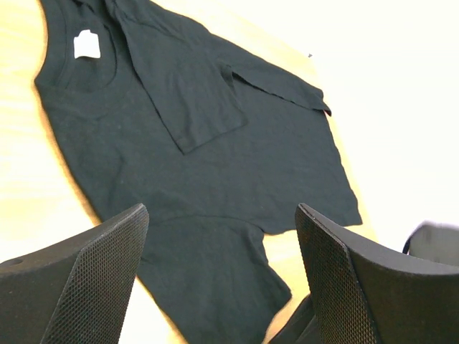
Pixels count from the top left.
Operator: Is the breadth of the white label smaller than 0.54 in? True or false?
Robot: False
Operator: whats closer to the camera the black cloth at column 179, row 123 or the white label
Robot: The white label
